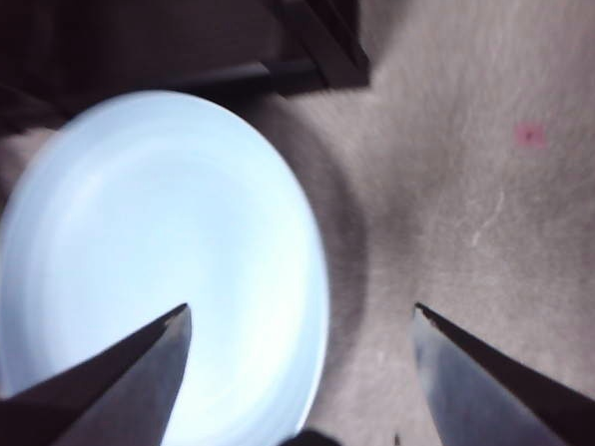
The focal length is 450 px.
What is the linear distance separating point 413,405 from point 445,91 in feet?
0.45

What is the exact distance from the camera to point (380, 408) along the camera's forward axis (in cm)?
19.4

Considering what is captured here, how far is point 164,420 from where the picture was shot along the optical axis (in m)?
0.11

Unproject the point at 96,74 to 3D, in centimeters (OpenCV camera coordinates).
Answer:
(-12.0, -8.9, 27.4)

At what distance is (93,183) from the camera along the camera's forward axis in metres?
0.27

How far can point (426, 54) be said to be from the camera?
0.665 feet

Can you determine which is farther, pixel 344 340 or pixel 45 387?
pixel 344 340

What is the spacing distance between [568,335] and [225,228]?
6.28 inches

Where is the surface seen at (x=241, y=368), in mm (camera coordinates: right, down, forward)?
(-28, 72, 223)

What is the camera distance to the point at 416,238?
0.641 feet

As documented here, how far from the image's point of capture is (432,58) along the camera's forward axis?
0.20m

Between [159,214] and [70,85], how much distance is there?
3.69 inches

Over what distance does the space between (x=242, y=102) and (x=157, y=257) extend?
9.7cm

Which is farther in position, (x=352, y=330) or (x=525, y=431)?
(x=352, y=330)

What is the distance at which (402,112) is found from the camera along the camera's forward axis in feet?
0.67

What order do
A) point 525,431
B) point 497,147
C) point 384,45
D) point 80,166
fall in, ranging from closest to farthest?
point 525,431 → point 497,147 → point 384,45 → point 80,166

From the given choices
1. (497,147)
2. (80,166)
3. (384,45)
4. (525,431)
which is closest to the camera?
(525,431)

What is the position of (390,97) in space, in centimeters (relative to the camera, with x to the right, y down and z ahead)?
(4.3, -5.8, 20.7)

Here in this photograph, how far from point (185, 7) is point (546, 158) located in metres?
0.20

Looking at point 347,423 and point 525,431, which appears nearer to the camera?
point 525,431

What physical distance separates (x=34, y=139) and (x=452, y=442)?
30.6 cm

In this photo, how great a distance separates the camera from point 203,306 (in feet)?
0.77

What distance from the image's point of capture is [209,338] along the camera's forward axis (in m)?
0.23
